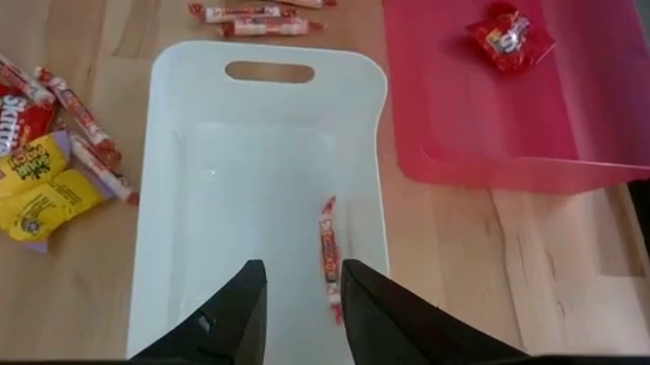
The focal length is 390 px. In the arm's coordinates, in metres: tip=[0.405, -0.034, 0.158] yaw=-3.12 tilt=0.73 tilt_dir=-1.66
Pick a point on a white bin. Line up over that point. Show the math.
White bin: at (260, 146)
Spot straight below the gripper: (268, 331)
Gap right in the picture: about -0.008 m
Gap up in the picture: about 0.133 m
Picture right, in the arm's axes = (cos(yaw), sin(yaw)) = (cos(-3.12), sin(-3.12)) = (-1.000, -0.022)
Picture up, in the arm's axes = (-sin(yaw), cos(yaw)) = (0.022, -1.000)
Move = gap right * picture right + gap up * picture up = -0.008 * (-1.000, -0.022) + 0.133 * (0.022, -1.000) = (0.011, -0.133) m
Target = tip + move = (0.405, -0.034) + (0.011, -0.133) = (0.416, -0.167) m
Distance to move = sqrt(0.011^2 + (-0.133)^2) = 0.133 m
Lined up before the move (within 0.02 m)? 0.133 >= 0.02, so no
